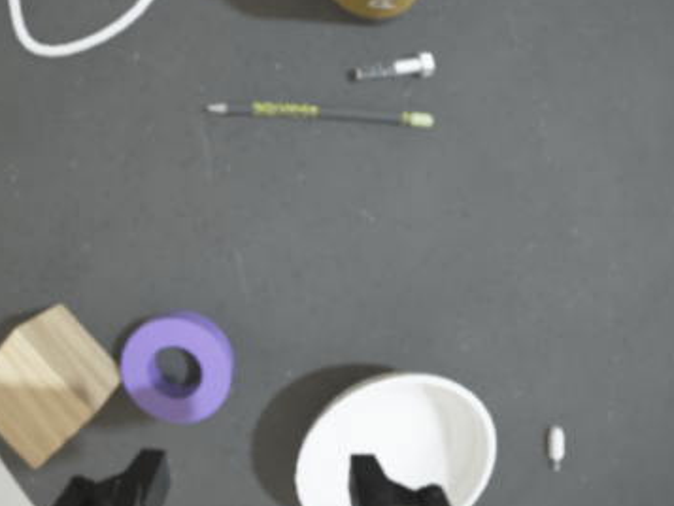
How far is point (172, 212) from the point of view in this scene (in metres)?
0.25

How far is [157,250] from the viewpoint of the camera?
247 millimetres

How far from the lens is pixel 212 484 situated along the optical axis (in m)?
0.27

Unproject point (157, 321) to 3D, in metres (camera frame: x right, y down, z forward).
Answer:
(-0.095, 0.036, 0.233)

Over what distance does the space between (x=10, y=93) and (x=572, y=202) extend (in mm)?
360

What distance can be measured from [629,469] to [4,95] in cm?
54.6

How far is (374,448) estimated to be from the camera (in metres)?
0.28

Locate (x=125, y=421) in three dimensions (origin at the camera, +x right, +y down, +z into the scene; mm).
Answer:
(-131, 104, 255)

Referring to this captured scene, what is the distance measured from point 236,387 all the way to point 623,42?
1.175ft

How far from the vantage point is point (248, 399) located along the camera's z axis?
0.867ft

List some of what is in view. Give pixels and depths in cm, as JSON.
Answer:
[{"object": "bowl", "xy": [403, 438], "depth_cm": 27.7}, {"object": "bolt", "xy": [397, 67], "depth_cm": 24.4}, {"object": "block", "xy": [44, 384], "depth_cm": 18.9}, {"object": "plug", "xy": [556, 446], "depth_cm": 29.1}, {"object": "pen", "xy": [321, 112], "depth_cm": 24.4}]

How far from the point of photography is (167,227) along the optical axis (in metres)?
0.25

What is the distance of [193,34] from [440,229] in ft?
0.59

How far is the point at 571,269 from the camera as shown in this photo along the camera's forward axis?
285 mm

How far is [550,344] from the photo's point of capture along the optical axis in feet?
0.95
